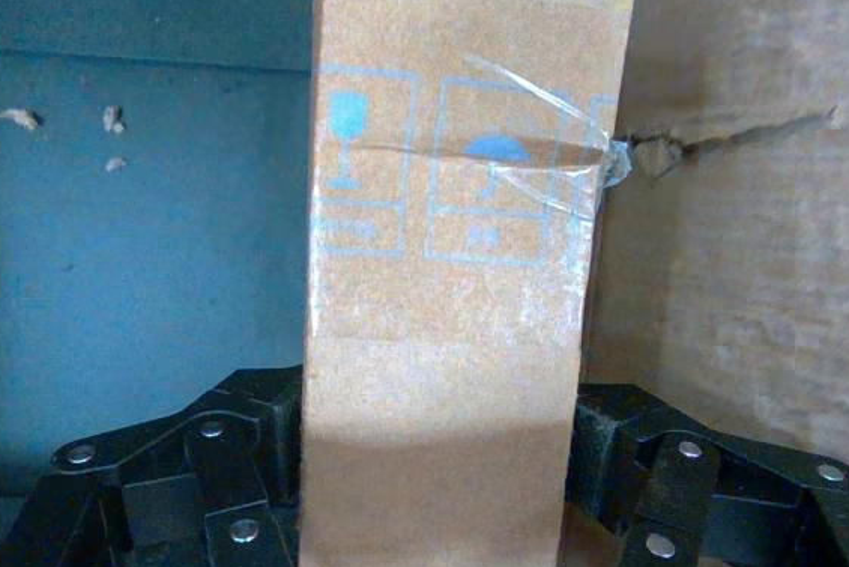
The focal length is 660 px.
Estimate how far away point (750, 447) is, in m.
0.110
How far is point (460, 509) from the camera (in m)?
0.128
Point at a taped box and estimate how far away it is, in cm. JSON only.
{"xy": [469, 50], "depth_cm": 11.4}
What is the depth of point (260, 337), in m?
0.257
